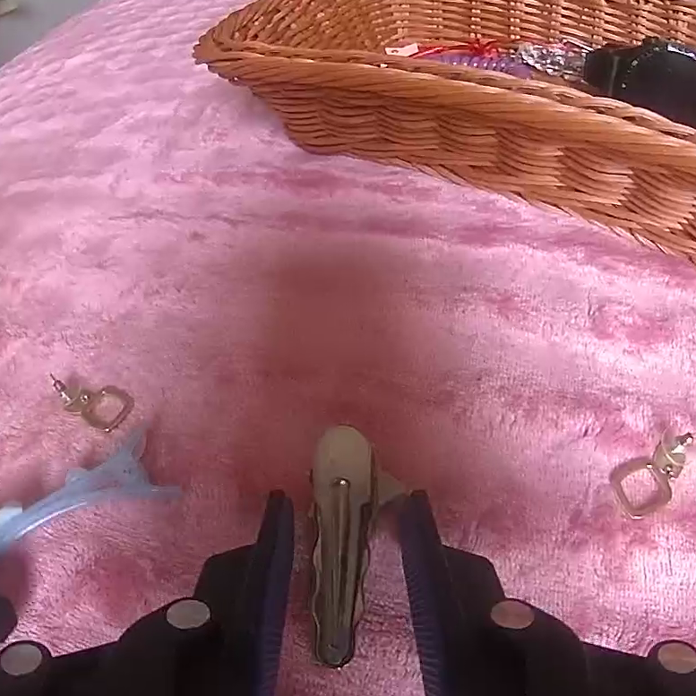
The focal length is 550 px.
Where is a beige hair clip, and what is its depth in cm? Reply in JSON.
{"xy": [344, 540], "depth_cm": 11.9}
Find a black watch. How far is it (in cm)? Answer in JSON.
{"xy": [662, 74], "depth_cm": 16.2}
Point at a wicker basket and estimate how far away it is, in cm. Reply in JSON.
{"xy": [577, 173], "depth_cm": 16.6}
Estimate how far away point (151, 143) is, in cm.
25.1
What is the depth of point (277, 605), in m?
0.089
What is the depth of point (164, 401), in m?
0.155
